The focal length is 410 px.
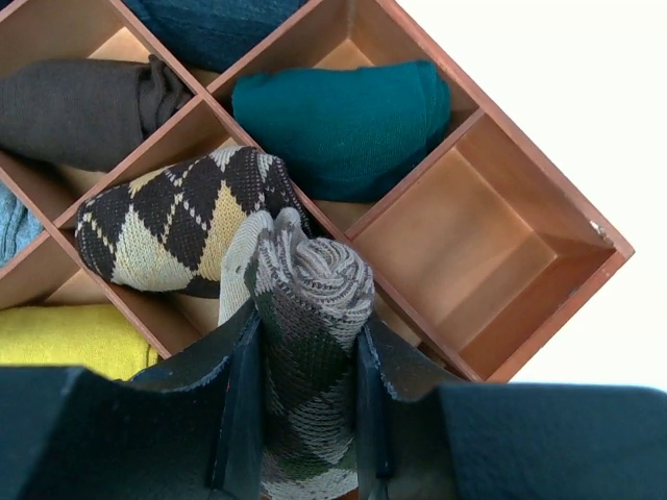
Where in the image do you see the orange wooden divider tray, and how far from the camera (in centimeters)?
(542, 301), 18.0 centimeters

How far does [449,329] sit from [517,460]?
181 mm

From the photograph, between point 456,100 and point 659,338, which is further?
point 659,338

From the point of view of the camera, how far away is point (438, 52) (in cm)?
16.8

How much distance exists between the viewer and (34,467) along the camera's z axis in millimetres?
30

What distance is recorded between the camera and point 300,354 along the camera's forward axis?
0.10 m

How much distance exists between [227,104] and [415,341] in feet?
0.45

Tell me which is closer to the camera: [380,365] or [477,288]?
[380,365]

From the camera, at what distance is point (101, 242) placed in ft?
0.49

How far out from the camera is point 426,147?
0.18m

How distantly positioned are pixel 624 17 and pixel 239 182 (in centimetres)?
23.7

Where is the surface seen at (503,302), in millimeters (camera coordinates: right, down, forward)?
(87, 25, 205)

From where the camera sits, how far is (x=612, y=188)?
22.1 cm

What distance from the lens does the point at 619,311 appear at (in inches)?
8.56

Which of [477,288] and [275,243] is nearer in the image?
[275,243]

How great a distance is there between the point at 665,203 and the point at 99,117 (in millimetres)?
284

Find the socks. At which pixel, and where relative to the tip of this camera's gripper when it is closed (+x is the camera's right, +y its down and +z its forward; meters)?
(313, 301), offset (0.001, -0.005, -0.046)

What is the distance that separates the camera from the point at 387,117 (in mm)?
166

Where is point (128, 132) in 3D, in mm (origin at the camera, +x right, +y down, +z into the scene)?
(-83, -49, 166)
